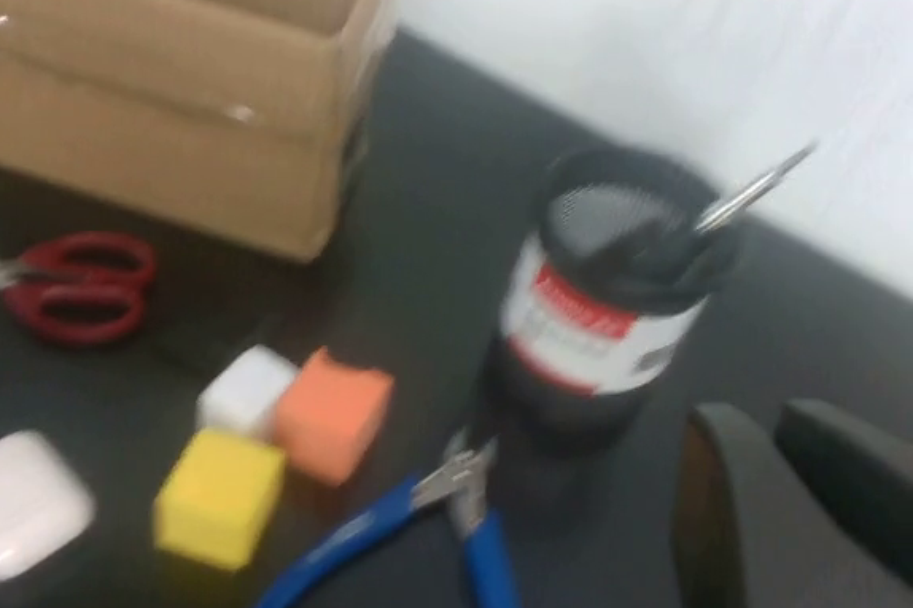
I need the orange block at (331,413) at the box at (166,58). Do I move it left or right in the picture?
Left
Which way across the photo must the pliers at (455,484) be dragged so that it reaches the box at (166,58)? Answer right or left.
Left
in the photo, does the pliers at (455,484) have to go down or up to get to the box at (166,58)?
Up
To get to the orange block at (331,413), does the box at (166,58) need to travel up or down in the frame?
Down
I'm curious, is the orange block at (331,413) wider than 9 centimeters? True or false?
False
